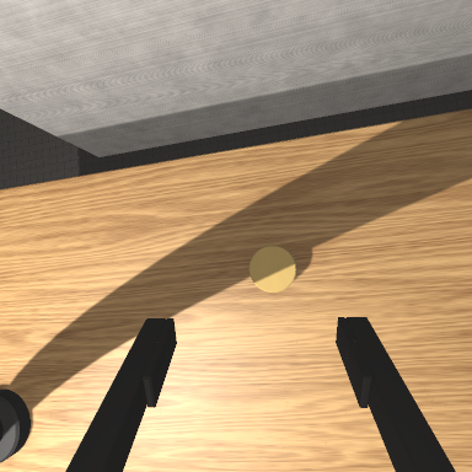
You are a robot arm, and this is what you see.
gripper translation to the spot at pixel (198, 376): 0.066 m left, 0.232 m down and 0.213 m forward
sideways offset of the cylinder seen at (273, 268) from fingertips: 0.023 m right
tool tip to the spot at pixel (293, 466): 0.350 m
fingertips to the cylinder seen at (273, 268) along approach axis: 0.227 m
